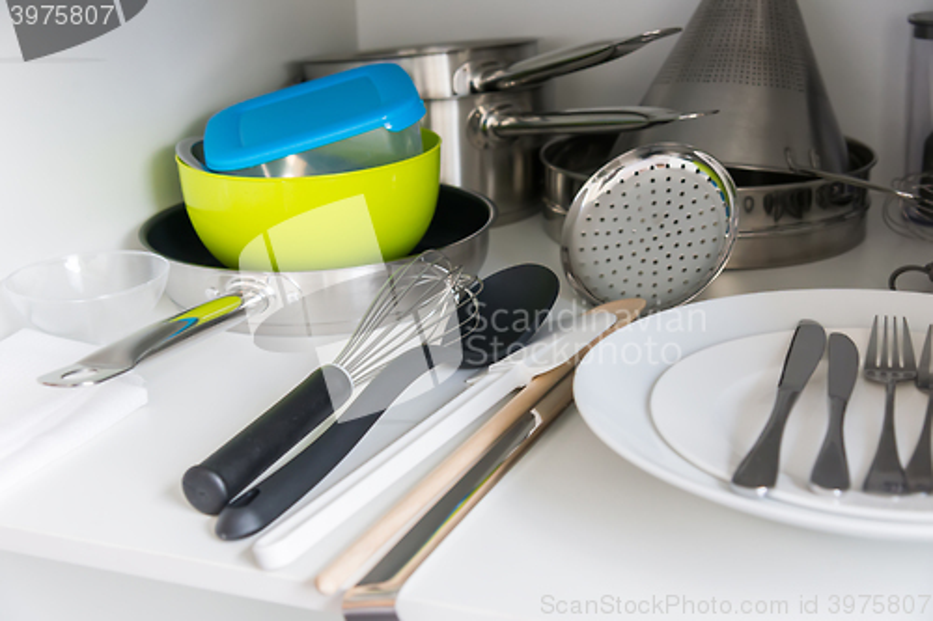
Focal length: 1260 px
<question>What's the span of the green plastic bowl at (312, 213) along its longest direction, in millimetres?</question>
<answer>Approx. 167 millimetres</answer>
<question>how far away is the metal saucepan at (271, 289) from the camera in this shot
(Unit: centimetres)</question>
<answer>Approx. 84.4 centimetres</answer>
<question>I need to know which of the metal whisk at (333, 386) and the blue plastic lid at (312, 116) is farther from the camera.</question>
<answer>The blue plastic lid</answer>
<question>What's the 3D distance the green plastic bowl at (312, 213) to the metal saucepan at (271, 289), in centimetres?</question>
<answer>Approx. 6.0 centimetres</answer>
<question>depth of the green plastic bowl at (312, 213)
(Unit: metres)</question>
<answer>Approx. 0.857 metres</answer>
